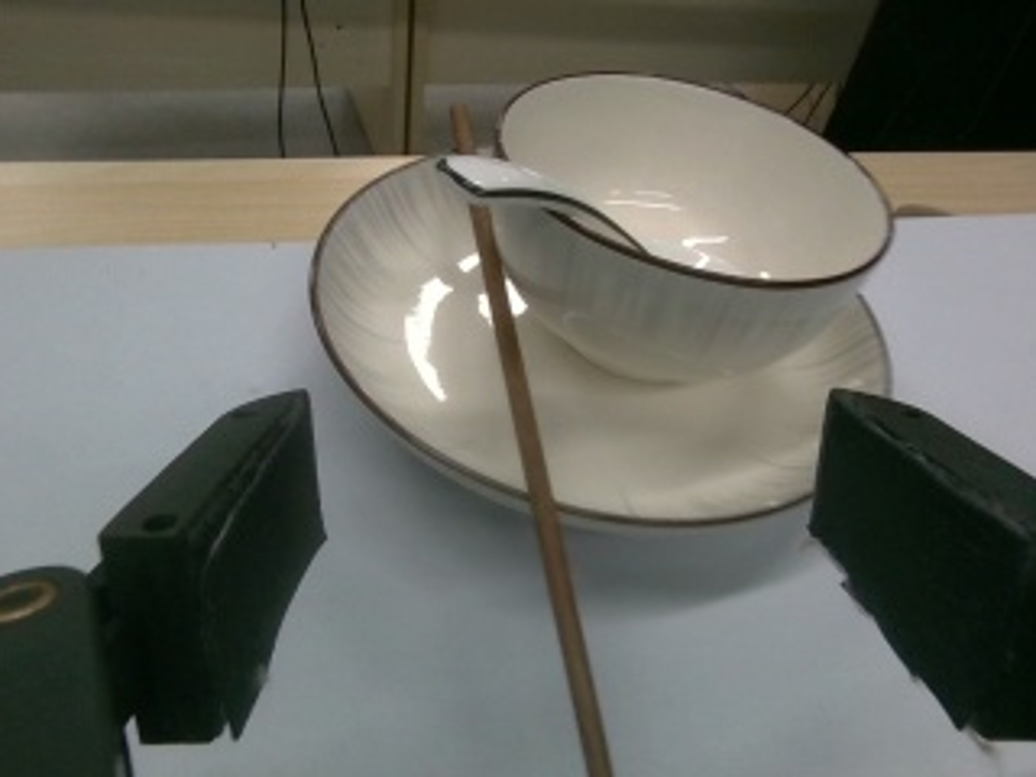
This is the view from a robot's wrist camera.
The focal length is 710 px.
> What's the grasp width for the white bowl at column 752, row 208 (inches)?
4.3 inches
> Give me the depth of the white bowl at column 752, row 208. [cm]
23.4 centimetres
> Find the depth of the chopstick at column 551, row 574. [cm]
15.3 centimetres
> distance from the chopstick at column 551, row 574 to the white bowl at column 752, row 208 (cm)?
14.9 centimetres
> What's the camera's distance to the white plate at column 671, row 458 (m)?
0.211 metres
